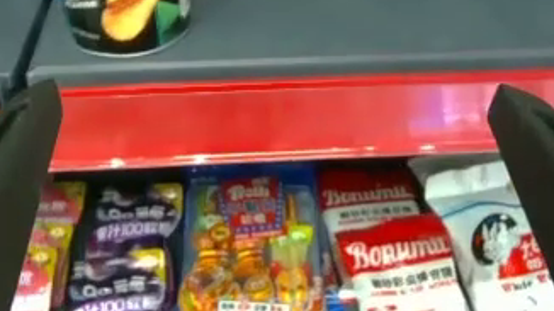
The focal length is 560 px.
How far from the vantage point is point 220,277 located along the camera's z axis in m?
0.617

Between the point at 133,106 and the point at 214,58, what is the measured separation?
0.149 feet

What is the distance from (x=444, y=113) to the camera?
0.275m

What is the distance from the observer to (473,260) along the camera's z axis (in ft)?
2.105

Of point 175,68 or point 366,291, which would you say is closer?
point 175,68

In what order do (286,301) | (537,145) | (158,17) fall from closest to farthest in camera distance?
(537,145), (158,17), (286,301)

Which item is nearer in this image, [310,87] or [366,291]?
[310,87]

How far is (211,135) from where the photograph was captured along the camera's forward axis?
268 millimetres

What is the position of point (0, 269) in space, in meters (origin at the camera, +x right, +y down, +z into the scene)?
(-0.047, 0.019, 0.091)

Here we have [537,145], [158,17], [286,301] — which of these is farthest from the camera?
[286,301]

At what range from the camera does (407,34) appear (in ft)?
0.937

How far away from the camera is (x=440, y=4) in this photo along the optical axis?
1.012 feet

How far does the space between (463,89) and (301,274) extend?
39.8 centimetres

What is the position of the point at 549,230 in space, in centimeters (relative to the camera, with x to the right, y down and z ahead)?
(5.1, 1.4, 10.9)

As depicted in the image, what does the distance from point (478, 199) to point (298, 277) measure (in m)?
0.237

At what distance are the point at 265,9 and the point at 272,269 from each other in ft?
1.272

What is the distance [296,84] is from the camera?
262mm

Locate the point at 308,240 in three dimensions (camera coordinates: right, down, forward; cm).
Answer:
(3.5, 9.9, 66.0)

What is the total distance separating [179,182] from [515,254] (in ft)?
1.330

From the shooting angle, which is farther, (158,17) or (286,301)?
(286,301)

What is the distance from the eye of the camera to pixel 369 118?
27.2 centimetres

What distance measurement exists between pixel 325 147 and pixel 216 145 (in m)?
0.053

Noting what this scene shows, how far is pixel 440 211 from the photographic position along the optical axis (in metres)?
0.670
